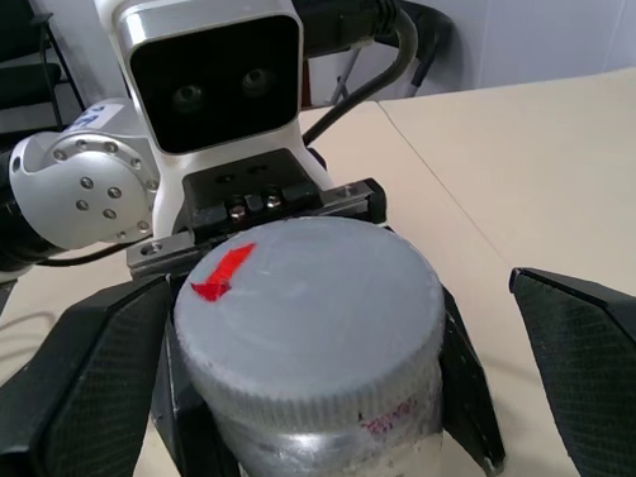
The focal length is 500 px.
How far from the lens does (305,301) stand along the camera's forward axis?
8.3 cm

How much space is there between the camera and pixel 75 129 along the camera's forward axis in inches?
8.58

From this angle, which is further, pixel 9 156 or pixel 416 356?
pixel 9 156

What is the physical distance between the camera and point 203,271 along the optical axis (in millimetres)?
93

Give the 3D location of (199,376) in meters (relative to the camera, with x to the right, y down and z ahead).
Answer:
(-0.019, 0.022, 0.078)

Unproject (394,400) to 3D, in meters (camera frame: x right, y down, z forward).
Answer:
(0.012, 0.025, 0.076)

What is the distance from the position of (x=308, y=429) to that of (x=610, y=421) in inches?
1.69

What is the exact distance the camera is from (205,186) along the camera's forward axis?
0.143 meters

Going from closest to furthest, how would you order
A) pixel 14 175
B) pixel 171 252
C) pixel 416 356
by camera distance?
1. pixel 416 356
2. pixel 171 252
3. pixel 14 175

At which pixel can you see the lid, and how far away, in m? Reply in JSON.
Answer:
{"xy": [307, 314], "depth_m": 0.081}

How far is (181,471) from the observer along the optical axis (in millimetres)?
92

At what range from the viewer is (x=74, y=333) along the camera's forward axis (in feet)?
0.224

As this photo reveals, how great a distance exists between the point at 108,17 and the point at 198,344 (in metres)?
0.076

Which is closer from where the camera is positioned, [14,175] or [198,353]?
[198,353]

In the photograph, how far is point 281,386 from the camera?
71mm

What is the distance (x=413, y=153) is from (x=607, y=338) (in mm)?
486

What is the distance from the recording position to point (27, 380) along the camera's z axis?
0.061 metres
